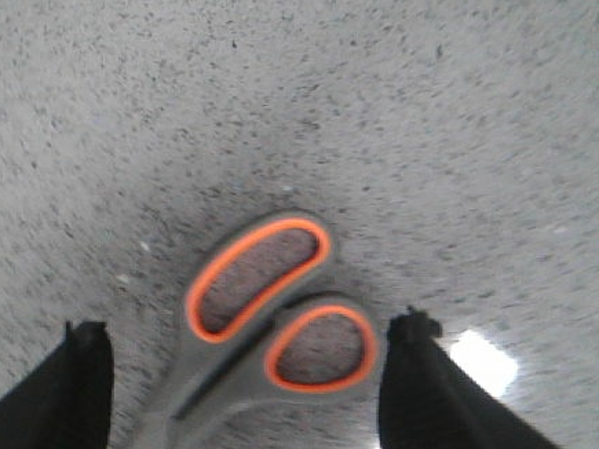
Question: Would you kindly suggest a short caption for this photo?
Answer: Scissors on a speckled grey surface

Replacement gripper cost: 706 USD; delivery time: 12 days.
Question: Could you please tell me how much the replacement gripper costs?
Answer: The replacement gripper costs 706 USD.

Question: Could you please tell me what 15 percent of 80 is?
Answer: It is 12.

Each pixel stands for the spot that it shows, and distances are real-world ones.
Question: How far do you reckon the point at x=204, y=194 is from the point at x=61, y=237? Roughly is fine. Say it as you would aloud.
Answer: Six centimetres.

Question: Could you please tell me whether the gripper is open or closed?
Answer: It is open.

Question: The scissors at x=258, y=327 to the point at x=281, y=88, how far? Roughly is fine. Say it as you would aloud.
Answer: Eleven centimetres.

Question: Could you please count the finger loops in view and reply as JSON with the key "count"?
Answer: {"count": 2}

Question: Please report the distance between the lens and the point at x=204, y=194. Roughly is fine. Say it as you would aloud.
Answer: Twenty-nine centimetres.

